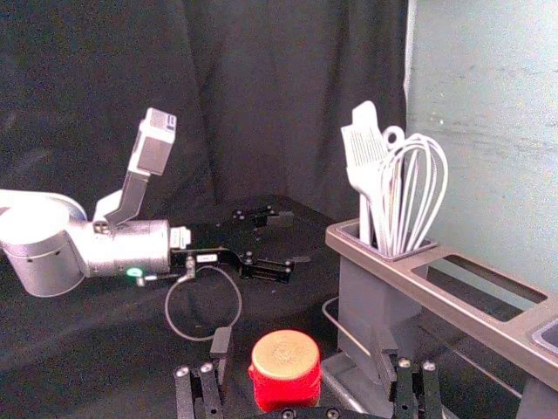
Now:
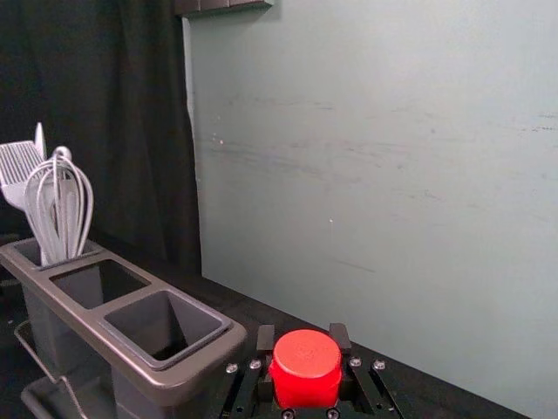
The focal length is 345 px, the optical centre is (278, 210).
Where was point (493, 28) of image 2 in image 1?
out of view
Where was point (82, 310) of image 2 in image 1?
[493, 320]
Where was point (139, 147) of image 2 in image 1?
hidden
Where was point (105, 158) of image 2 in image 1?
[319, 139]
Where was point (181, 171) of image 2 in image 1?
hidden
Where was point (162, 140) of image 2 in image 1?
hidden
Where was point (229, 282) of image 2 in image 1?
hidden
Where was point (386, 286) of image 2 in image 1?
out of view
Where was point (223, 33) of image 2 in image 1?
out of view
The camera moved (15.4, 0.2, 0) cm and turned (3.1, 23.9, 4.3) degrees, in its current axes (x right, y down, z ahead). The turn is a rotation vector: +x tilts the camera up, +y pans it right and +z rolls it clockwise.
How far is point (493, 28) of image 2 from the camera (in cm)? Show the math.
Same point in image 1: out of view, so can't triangulate
Estimated depth ≈ 51.8 cm
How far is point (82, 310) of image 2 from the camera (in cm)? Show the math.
Same point in image 1: (493, 320)
Lens distortion: small
Without the rotation = (493, 320) rotated by (-3.1, -23.9, -4.3) degrees = (335, 314)
Disparity in x = 335 - 82 = 253 px
Pixels from centre = 335 - 278 = 57 px
Depth = (focal length × move right - pixels from centre × move ahead) / disparity = (345 × 15.4 - 57 × 0) / 253 = (5313 - 0) / 253 = 5313 / 253 = 21.0 cm
